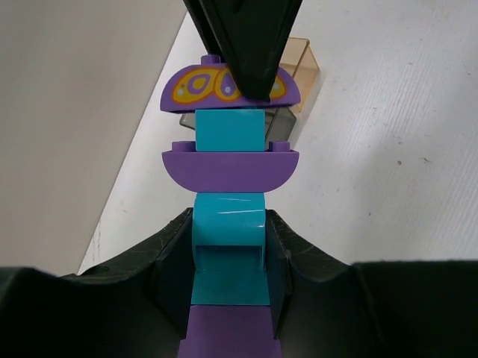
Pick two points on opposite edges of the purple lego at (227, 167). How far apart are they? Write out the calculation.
Real span ≈ 6.1 cm
Opposite edges: (166, 167), (295, 167)
Span in pixels = 295 − 166 = 129 px
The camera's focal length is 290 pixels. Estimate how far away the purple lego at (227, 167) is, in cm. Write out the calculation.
Distance = focal length × real span / span in pixels = 290 × 6.1 / 129 = 13.7 cm
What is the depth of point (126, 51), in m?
0.540
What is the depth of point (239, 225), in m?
0.126
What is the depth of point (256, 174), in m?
0.138
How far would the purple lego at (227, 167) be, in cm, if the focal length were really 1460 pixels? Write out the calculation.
Distance = focal length × real span / span in pixels = 1460 × 6.1 / 129 = 69.0 cm
